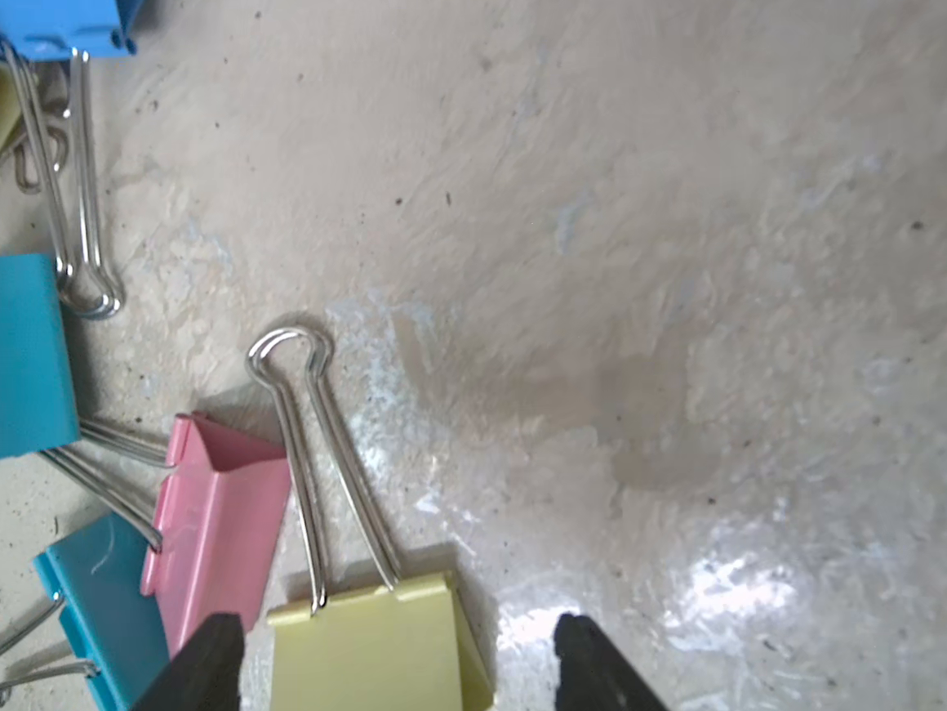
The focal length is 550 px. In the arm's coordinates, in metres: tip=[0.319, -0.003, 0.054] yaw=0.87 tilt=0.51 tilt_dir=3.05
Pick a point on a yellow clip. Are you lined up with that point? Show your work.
Yellow clip: pixel (368, 684)
Spot straight below the gripper: (456, 546)
Offset right in the picture: about -0.018 m
Offset up in the picture: about -0.028 m
Picture right, in the arm's axes = (cos(yaw), sin(yaw)) = (cos(0.87), sin(0.87)) = (0.645, 0.764)
Picture up, in the arm's axes = (-sin(yaw), cos(yaw)) = (-0.764, 0.645)
Move = offset right * picture right + offset up * picture up = -0.018 * (0.645, 0.764) + (-0.028) * (-0.764, 0.645) = (0.010, -0.032) m
New position = tip + move = (0.319, -0.003) + (0.010, -0.032) = (0.329, -0.035) m
Distance to move = sqrt(0.010^2 + (-0.032)^2) = 0.034 m
Lined up (within 0.02 m)? 0.034 >= 0.02, so no
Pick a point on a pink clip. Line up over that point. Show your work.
Pink clip: pixel (217, 523)
Spot straight below the gripper: (456, 546)
Offset right in the picture: about -0.056 m
Offset up in the picture: about 0.006 m
Picture right, in the arm's axes = (cos(yaw), sin(yaw)) = (cos(0.87), sin(0.87)) = (0.645, 0.764)
Picture up, in the arm's axes = (-sin(yaw), cos(yaw)) = (-0.764, 0.645)
Move = offset right * picture right + offset up * picture up = -0.056 * (0.645, 0.764) + 0.006 * (-0.764, 0.645) = (-0.041, -0.039) m
New position = tip + move = (0.319, -0.003) + (-0.041, -0.039) = (0.278, -0.042) m
Distance to move = sqrt((-0.041)^2 + (-0.039)^2) = 0.057 m
Lined up before the move (within 0.02 m)? 0.057 >= 0.02, so no
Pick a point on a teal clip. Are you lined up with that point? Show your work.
Teal clip: pixel (111, 617)
Spot straight below the gripper: (456, 546)
Offset right in the picture: about -0.092 m
Offset up in the picture: about -0.023 m
Picture right, in the arm's axes = (cos(yaw), sin(yaw)) = (cos(0.87), sin(0.87)) = (0.645, 0.764)
Picture up, in the arm's axes = (-sin(yaw), cos(yaw)) = (-0.764, 0.645)
Move = offset right * picture right + offset up * picture up = -0.092 * (0.645, 0.764) + (-0.023) * (-0.764, 0.645) = (-0.042, -0.085) m
New position = tip + move = (0.319, -0.003) + (-0.042, -0.085) = (0.277, -0.088) m
Distance to move = sqrt((-0.042)^2 + (-0.085)^2) = 0.095 m
Lined up (within 0.02 m)? 0.095 >= 0.02, so no
